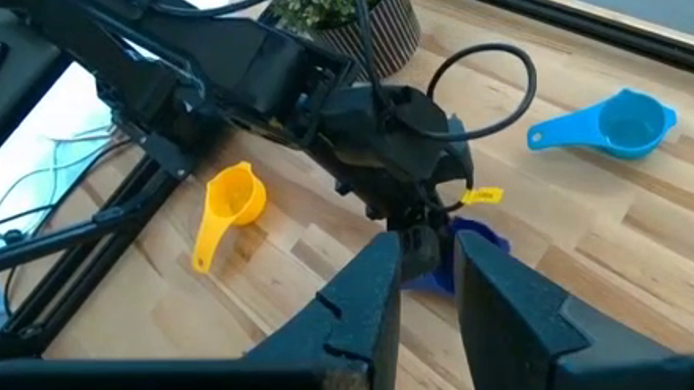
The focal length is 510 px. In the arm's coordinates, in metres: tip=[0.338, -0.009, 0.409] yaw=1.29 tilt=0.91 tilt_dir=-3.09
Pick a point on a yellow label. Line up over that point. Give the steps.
Yellow label: at (487, 194)
Where the gripper would land: (577, 387)
Offset right in the image ≈ -0.052 m
Offset up in the image ≈ 0.173 m
Image right, in the arm's axes = (cos(yaw), sin(yaw)) = (cos(1.29), sin(1.29)) = (0.277, 0.961)
Image up, in the arm's axes = (-sin(yaw), cos(yaw)) = (-0.961, 0.277)
Move = offset right · image right + offset up · image up = -0.052 · (0.277, 0.961) + 0.173 · (-0.961, 0.277) = (-0.181, -0.002) m
New position = tip + move = (0.338, -0.009) + (-0.181, -0.002) = (0.157, -0.011) m
Distance to move = √((-0.181)² + (-0.002)²) = 0.181 m
Already lined up (within 0.02 m)? 0.181 ≥ 0.02, so no
